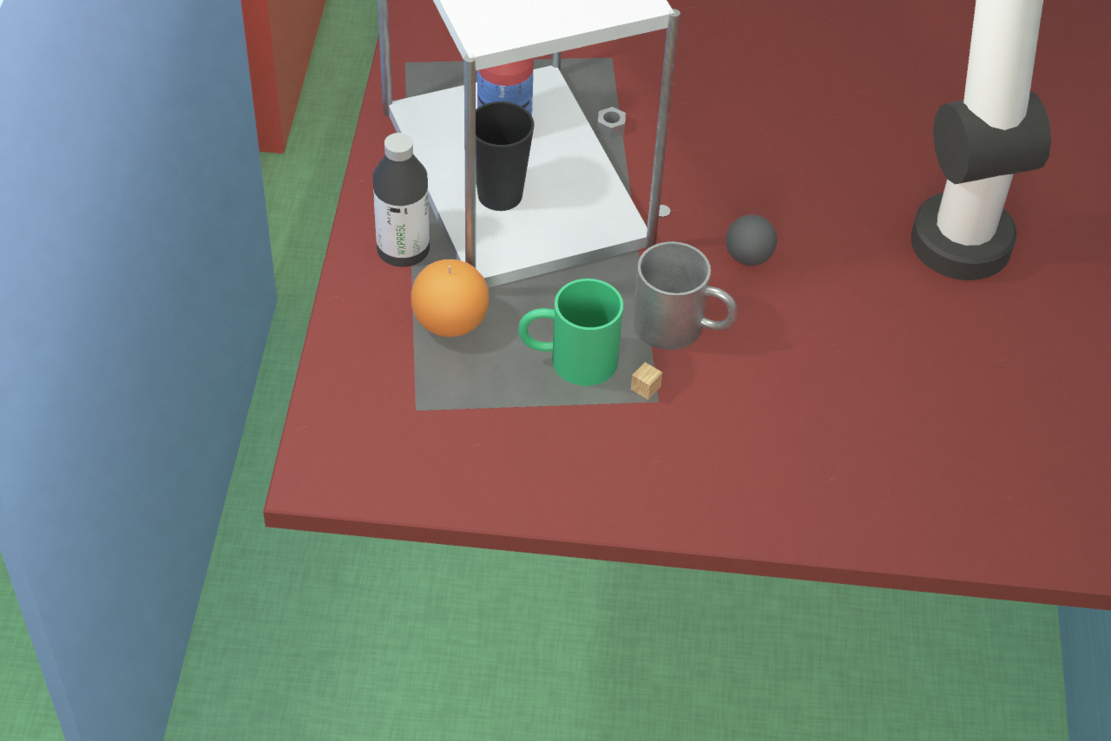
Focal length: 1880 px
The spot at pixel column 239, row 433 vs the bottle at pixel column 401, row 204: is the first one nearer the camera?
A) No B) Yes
A
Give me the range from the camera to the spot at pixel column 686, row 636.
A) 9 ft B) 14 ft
A
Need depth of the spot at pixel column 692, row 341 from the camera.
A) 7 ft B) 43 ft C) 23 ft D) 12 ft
A
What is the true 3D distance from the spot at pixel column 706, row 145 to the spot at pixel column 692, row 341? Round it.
1 ft
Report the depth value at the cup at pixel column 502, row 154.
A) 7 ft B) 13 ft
A
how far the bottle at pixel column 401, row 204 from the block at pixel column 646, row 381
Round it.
1 ft
